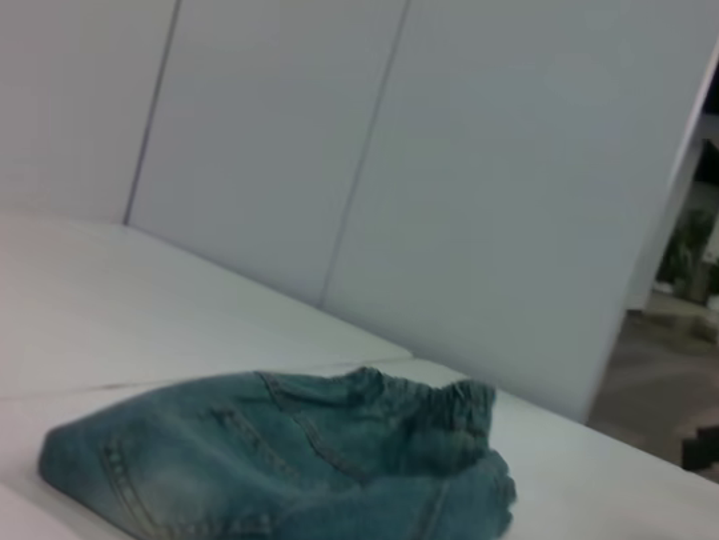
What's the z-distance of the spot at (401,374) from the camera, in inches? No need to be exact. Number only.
35
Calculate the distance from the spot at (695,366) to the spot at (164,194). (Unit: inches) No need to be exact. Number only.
168
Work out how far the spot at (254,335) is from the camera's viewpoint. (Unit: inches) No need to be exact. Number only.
34
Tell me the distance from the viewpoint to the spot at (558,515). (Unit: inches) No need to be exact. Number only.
23
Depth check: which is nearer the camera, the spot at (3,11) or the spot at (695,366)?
spot at (3,11)
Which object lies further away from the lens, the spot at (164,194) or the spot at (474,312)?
spot at (164,194)
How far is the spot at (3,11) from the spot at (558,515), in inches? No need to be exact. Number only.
35
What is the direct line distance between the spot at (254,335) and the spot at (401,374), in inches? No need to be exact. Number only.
6
